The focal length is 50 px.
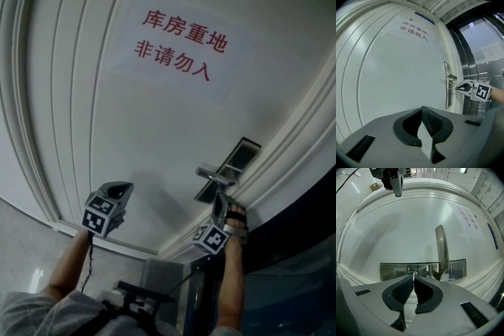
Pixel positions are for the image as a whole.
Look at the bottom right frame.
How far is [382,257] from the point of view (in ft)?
0.534

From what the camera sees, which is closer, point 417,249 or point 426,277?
point 426,277

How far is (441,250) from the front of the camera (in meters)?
0.105

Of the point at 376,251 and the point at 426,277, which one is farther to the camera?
the point at 376,251

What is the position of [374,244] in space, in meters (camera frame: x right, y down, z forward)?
(-0.209, -0.033, 0.174)

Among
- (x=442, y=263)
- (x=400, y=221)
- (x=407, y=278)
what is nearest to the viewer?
(x=407, y=278)

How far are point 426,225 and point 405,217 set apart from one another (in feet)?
0.366

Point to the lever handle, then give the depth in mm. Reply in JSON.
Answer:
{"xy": [441, 247], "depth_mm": 105}

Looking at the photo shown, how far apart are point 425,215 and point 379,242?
25.1 cm

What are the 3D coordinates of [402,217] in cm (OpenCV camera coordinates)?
(-8.2, -16.7, 20.5)

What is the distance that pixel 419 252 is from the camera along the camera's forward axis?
0.169 m

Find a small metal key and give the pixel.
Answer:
[413,274]

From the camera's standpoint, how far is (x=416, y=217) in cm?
20.3

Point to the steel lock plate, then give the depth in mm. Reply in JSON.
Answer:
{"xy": [393, 270], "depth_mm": 150}

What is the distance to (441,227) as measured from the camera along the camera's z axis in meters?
0.107

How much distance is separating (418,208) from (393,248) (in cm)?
25.0

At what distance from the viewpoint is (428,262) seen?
16.2 centimetres

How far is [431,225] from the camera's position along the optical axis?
19.4cm

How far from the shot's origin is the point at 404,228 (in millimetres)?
190

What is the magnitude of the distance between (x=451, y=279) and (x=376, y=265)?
29.1 centimetres
